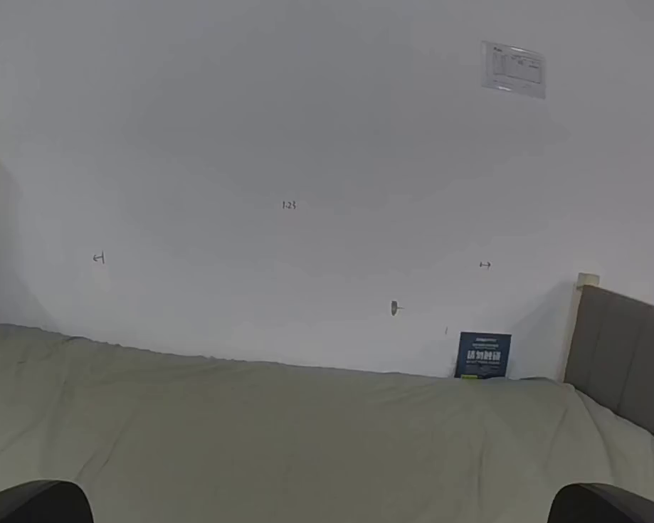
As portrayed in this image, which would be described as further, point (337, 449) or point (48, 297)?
point (48, 297)

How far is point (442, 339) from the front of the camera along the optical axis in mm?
1219

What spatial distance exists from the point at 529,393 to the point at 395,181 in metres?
0.725

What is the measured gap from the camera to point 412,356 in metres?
1.226

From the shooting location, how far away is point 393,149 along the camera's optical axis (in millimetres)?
1173

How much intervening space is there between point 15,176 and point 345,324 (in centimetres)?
134.6

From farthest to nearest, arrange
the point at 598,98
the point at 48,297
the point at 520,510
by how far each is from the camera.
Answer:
the point at 48,297 → the point at 598,98 → the point at 520,510

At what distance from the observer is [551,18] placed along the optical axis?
110.3 centimetres

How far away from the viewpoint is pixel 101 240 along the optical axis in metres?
1.225

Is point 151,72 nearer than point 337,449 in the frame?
No

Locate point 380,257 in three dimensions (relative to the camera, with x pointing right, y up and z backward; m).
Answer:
(0.160, 0.014, -1.203)

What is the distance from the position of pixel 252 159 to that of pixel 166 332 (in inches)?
24.52

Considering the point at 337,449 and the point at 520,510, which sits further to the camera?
the point at 337,449

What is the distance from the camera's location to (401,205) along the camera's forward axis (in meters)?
1.188

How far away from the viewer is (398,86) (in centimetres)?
115.6

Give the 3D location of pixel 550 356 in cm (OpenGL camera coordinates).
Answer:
(76.0, -30.9, -121.0)

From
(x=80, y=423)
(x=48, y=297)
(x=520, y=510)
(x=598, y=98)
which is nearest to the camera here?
(x=520, y=510)

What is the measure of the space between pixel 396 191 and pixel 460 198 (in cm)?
19.9

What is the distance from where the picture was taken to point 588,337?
1.006 m

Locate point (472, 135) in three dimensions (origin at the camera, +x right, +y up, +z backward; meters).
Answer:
(0.445, 0.393, -1.161)

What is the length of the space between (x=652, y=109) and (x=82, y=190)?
80.83 inches

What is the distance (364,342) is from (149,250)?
74.4cm

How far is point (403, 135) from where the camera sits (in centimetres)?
116.9
